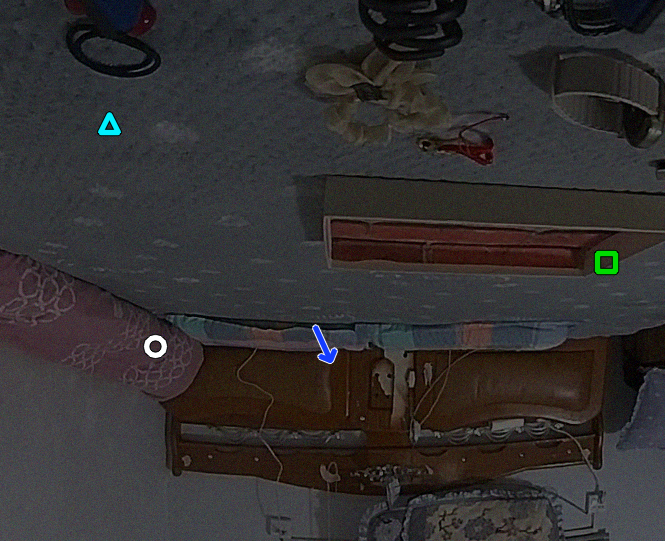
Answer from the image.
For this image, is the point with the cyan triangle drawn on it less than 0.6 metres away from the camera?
Yes.
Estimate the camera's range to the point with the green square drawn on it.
0.62 metres.
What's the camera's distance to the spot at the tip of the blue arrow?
2.14 metres.
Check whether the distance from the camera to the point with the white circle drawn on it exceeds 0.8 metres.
Yes.
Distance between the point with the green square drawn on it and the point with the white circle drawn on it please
1.42 metres.
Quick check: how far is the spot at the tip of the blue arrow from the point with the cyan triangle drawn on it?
1.84 metres.
